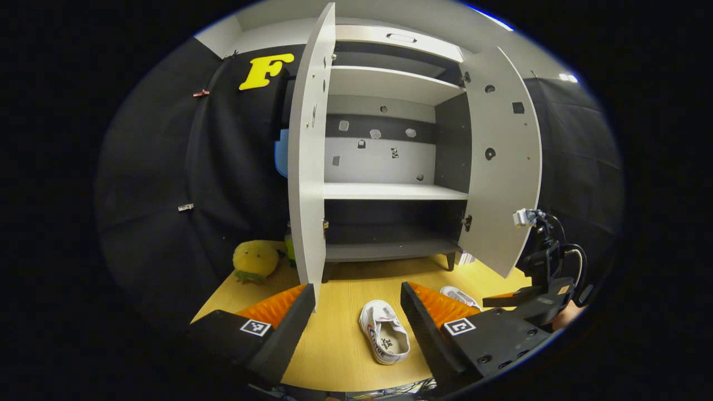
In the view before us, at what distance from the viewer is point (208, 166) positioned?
66.7 centimetres

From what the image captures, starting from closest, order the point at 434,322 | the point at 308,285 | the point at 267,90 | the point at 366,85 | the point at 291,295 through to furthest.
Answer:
the point at 434,322 → the point at 291,295 → the point at 308,285 → the point at 366,85 → the point at 267,90

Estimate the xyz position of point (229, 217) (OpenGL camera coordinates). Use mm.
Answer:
(-665, -95, -759)

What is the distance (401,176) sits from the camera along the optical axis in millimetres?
741

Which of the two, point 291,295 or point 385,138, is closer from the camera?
point 291,295

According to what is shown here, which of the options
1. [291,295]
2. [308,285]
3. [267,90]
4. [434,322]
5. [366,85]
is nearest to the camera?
[434,322]

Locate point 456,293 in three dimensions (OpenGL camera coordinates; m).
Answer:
(0.299, -0.310, -0.402)

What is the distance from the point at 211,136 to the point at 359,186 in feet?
2.732

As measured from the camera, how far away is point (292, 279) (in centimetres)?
50.9

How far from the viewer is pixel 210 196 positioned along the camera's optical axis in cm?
69.7

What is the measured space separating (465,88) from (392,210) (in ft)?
2.098

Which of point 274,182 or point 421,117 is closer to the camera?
point 421,117

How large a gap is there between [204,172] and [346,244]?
32.49 inches

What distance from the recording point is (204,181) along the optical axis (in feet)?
2.173

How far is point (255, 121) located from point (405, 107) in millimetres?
717

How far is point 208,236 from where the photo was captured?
71.0cm

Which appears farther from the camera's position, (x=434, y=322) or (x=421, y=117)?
(x=421, y=117)

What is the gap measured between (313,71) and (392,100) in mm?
599

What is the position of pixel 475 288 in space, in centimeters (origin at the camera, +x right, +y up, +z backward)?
(40.5, -33.4, -43.4)

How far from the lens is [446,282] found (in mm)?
495

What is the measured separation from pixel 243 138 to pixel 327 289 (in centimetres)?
83.5

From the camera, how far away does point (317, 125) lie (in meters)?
0.295

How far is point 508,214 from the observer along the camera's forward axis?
322mm
